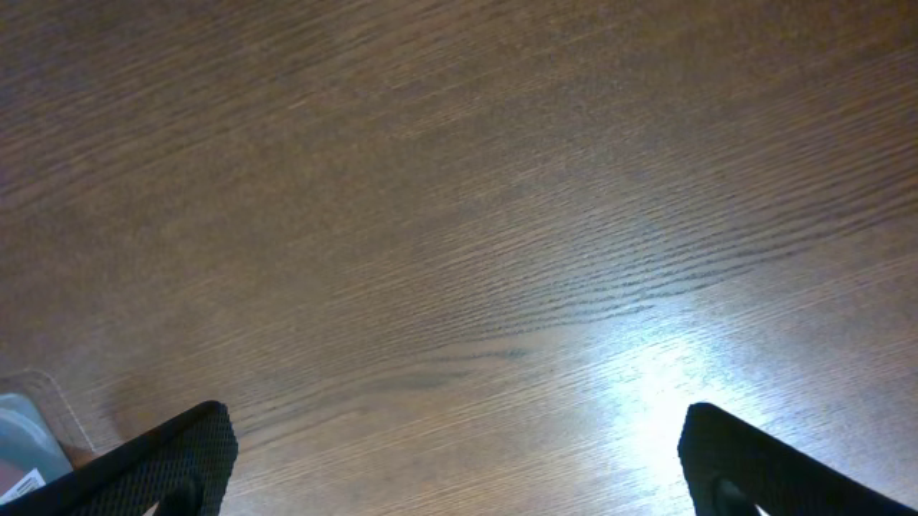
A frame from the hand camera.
Moving straight along its axis, the tool tip reaches the level of the white label near column 33, row 475 after 5 in.
From the hand's current position, the white label near column 33, row 475 is to the left.
